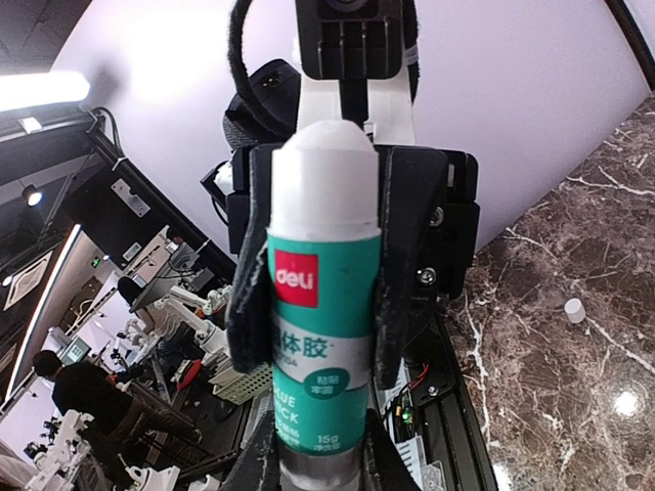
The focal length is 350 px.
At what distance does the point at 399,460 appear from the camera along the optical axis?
0.223ft

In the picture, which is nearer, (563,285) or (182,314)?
(563,285)

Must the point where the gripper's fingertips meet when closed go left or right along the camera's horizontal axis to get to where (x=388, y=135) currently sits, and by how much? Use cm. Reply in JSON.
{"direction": "right", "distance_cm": 2.8}

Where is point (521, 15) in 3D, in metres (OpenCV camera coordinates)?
(0.379, -0.429, 0.479)

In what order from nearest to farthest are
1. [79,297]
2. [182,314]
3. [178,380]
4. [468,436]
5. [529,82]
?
[468,436] < [529,82] < [182,314] < [178,380] < [79,297]

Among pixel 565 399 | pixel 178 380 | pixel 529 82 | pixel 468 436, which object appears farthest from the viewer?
pixel 178 380

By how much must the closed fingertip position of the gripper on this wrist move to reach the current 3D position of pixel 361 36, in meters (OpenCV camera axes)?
(0.015, -0.124, 0.012)

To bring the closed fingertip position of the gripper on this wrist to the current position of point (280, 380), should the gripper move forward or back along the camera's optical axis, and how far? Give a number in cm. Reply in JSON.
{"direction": "back", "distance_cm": 1.9}

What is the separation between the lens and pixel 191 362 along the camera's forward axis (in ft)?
9.04

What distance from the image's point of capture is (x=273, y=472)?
71 millimetres

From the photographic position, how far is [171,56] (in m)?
0.56

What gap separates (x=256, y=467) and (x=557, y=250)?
0.55m

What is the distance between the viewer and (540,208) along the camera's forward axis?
0.56 meters

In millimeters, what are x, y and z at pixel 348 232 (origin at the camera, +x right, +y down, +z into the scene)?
(6, -3, 65)

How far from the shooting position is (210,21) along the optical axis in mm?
529

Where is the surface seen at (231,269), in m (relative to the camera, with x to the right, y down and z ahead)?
(-0.180, 0.048, 0.717)

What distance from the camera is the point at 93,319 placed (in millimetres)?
3183

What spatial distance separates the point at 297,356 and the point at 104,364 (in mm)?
3717

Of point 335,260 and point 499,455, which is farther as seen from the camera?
point 499,455

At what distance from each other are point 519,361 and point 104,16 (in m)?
0.94

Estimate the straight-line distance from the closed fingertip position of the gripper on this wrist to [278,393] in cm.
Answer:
2.7

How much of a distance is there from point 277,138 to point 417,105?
0.45 metres

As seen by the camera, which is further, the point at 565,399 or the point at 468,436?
the point at 468,436

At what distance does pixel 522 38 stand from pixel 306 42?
0.63 metres

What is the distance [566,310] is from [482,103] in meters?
0.39

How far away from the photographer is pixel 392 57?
10.7 cm

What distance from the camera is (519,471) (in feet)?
0.90
